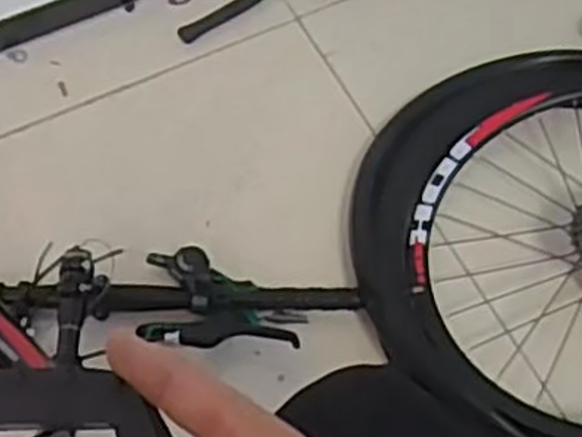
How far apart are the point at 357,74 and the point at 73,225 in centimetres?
39.9

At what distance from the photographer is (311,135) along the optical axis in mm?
1127

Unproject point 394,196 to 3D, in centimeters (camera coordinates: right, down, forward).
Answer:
(12.0, -2.6, 106.9)

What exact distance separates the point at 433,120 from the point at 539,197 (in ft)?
0.519

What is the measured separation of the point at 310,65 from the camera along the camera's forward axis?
1177mm

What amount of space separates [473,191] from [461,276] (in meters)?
0.103

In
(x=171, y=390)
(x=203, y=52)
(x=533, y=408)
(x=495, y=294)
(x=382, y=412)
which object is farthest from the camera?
(x=203, y=52)

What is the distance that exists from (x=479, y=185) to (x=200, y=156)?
33.4 cm

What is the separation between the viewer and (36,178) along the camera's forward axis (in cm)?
109.9

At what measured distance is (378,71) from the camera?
117.5cm

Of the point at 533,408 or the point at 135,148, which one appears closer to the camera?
the point at 533,408

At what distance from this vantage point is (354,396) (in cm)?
51.9

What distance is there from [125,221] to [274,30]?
0.325 m

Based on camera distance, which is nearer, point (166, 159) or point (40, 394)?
point (40, 394)

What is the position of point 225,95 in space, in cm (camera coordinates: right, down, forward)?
(-8.2, -15.4, 115.4)

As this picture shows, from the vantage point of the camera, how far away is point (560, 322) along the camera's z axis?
1.009m

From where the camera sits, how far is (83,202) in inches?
43.06

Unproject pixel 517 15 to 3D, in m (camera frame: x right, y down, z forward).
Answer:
(0.300, -0.268, 1.216)

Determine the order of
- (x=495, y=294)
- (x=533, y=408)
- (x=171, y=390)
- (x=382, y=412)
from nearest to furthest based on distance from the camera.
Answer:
(x=171, y=390) < (x=382, y=412) < (x=533, y=408) < (x=495, y=294)

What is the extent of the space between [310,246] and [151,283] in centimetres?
18.4

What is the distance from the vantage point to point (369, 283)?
99.7 cm

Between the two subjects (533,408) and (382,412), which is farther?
(533,408)

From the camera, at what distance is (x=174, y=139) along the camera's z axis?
112.9cm
